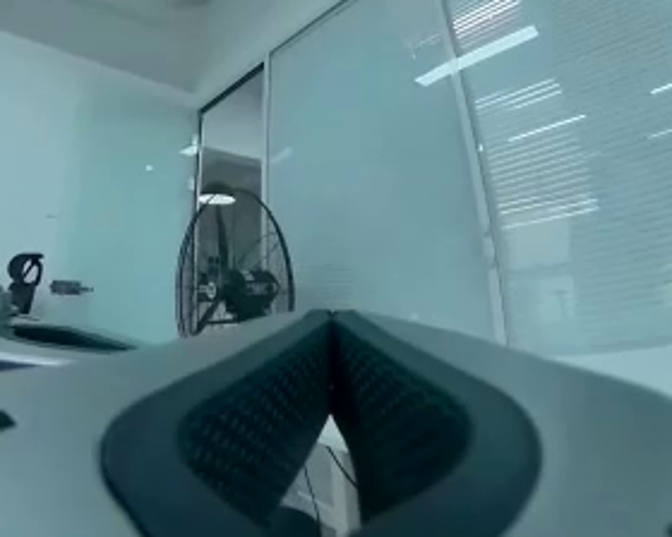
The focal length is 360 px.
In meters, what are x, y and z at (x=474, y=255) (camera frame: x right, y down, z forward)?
(0.421, -0.026, 1.098)

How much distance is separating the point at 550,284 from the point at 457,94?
26.09 inches

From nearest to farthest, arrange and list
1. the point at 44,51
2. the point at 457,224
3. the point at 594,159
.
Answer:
1. the point at 594,159
2. the point at 457,224
3. the point at 44,51

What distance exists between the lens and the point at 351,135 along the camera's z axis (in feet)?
4.594

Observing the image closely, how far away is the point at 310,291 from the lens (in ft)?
5.259

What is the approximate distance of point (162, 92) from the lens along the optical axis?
221.0cm

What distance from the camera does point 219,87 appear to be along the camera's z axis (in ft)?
7.053

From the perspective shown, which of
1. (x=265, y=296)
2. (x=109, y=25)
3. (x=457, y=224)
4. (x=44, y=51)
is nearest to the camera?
(x=457, y=224)

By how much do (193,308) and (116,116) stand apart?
1.475 m

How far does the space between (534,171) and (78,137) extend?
241.6 cm

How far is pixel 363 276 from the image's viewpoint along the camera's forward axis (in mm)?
1401

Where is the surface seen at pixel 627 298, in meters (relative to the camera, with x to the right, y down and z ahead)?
(0.728, 0.125, 0.815)

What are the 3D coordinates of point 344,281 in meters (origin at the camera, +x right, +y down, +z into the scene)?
(0.033, 0.053, 1.469)

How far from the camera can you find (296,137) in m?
1.633

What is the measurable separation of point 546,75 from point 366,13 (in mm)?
863

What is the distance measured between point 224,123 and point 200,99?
38.4cm

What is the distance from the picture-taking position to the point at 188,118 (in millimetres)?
2360

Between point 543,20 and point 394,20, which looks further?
point 394,20

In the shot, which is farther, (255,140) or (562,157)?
(255,140)

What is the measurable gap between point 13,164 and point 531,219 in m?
2.544

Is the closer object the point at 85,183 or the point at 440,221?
the point at 440,221

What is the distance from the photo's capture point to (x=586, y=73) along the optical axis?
79.7 cm

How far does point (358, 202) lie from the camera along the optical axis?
1398 mm
